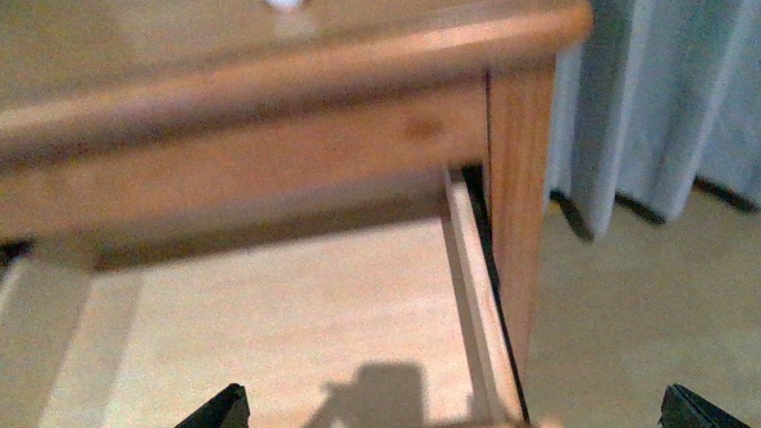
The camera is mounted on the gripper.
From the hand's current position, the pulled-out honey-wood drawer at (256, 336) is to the left.
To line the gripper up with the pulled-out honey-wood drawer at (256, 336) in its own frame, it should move 13.2 cm to the left and 16.7 cm down.
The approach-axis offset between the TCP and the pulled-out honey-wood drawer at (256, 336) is 25.9 cm.
